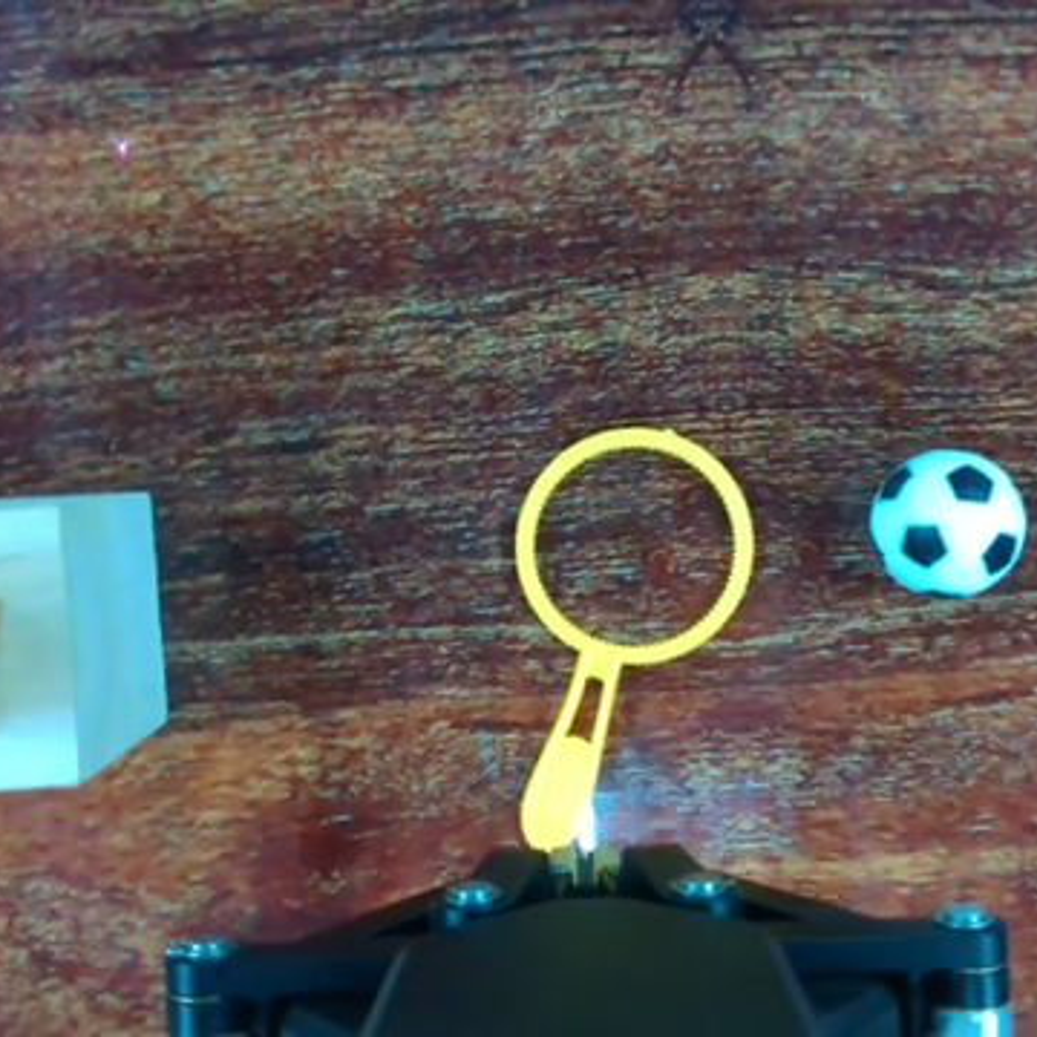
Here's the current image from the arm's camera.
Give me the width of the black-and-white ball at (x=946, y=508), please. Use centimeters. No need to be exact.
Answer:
3 centimeters
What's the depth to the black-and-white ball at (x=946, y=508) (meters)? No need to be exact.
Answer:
0.29 meters
